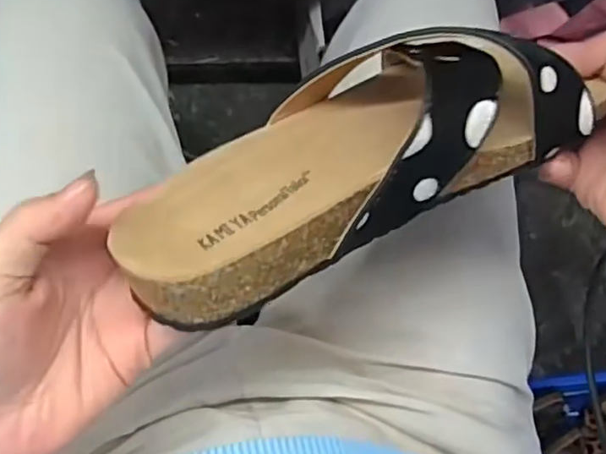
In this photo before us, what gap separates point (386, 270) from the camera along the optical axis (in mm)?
423

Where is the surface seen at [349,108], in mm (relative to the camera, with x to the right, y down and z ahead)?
(22, -55, 295)

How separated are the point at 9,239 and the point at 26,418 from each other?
0.241ft

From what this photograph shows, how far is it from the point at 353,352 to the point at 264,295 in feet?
0.656

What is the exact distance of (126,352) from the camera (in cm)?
26.0

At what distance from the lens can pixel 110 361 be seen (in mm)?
259

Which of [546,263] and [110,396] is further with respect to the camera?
[546,263]

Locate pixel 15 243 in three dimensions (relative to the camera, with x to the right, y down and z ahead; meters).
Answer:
(-0.102, 0.006, 0.226)

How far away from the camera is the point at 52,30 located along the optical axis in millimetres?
409

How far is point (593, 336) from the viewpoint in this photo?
1026 mm

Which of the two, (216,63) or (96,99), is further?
(216,63)

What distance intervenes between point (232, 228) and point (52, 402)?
10.0 cm

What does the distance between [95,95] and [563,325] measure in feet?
2.703

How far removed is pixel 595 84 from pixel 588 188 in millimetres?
53

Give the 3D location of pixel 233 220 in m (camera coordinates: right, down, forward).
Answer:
(-0.028, -0.003, 0.258)

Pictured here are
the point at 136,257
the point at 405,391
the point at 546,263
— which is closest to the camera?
the point at 136,257

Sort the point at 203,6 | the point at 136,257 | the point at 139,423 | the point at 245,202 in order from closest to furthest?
the point at 136,257
the point at 245,202
the point at 139,423
the point at 203,6

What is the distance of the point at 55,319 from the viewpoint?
0.253 m

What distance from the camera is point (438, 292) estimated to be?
0.413 meters

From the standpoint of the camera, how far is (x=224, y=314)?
228mm

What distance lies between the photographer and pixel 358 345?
0.421 m

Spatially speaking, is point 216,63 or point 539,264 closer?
point 216,63

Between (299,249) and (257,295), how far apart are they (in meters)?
0.023
